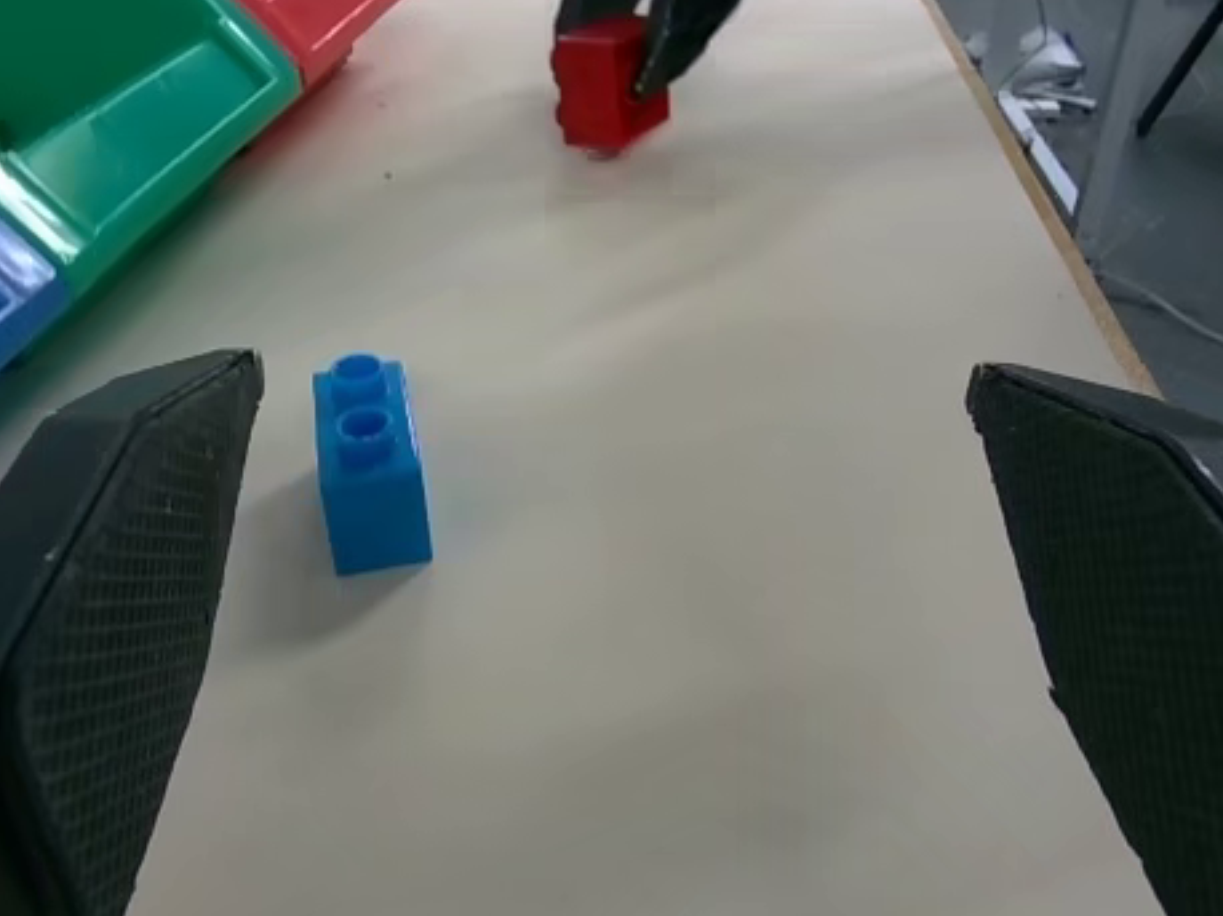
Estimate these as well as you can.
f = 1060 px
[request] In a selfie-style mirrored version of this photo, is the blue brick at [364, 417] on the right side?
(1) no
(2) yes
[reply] 2
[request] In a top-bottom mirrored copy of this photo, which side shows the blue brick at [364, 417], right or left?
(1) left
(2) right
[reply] 1
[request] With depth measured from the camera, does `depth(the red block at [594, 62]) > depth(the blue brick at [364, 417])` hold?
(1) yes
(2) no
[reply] 1
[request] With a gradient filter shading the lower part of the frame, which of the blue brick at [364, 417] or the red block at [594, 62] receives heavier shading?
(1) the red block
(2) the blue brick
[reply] 2
